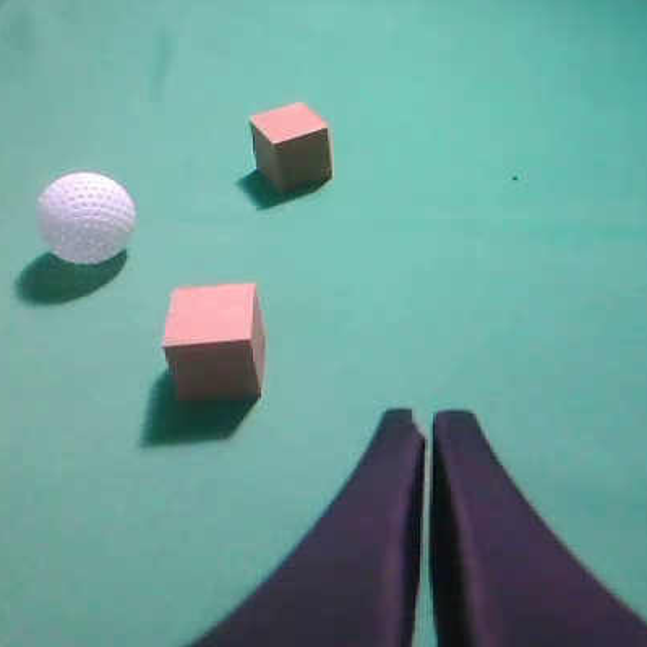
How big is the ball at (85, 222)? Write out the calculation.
Actual size ~ 3.9 cm
Edge pixels: (85, 172), (85, 265)
Size in pixels = 265 - 172 = 93 px
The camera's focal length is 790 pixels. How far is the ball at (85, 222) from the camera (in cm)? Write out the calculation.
Depth = focal length * actual size / size in pixels = 790 * 3.9 / 93 = 33.1 cm
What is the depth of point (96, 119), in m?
0.459
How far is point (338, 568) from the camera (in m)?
0.074
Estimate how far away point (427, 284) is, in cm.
34.3
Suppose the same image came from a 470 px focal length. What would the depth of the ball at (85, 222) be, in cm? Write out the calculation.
Depth = focal length * actual size / size in pixels = 470 * 3.9 / 93 = 19.7 cm
